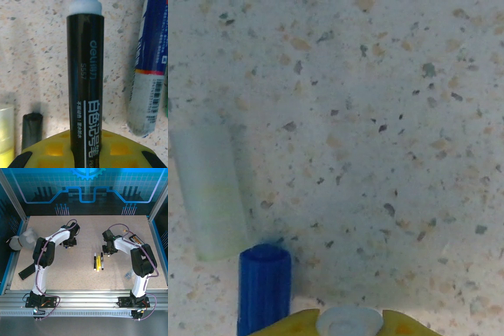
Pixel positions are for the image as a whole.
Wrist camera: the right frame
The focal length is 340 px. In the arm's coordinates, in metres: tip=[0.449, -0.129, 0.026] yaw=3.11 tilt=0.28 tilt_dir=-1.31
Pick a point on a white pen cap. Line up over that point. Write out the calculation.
White pen cap: at (349, 324)
Going straight down, the gripper lands at: (348, 333)
Gap right in the image: about 0.001 m
Gap up in the image: about 0.008 m
Image right, in the arm's axes = (cos(yaw), sin(yaw)) = (cos(3.11), sin(3.11)) = (-1.000, 0.032)
Image up, in the arm's axes = (-sin(yaw), cos(yaw)) = (-0.032, -1.000)
Move = gap right * image right + gap up * image up = 0.001 * (-1.000, 0.032) + 0.008 * (-0.032, -1.000) = (-0.001, -0.008) m
Target = tip + move = (0.449, -0.129) + (-0.001, -0.008) = (0.448, -0.137) m
Length of the move = sqrt((-0.001)^2 + (-0.008)^2) = 0.008 m
Lined up to begin with (within 0.02 m)? 0.008 < 0.02, so yes
